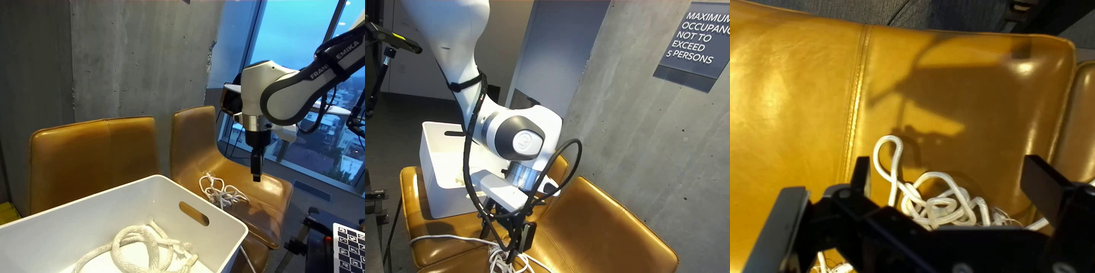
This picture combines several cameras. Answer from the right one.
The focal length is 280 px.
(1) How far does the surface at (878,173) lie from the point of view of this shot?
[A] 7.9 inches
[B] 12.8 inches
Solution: [B]
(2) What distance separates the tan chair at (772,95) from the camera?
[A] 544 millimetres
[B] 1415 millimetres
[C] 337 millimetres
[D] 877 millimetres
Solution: [C]
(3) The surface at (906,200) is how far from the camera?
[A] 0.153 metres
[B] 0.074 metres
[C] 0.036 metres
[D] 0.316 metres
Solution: [D]
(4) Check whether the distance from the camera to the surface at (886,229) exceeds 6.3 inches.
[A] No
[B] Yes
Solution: [A]
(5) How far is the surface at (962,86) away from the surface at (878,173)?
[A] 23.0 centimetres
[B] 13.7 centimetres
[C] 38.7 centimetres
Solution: [B]
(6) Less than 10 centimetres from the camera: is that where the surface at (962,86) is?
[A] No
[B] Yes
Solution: [A]
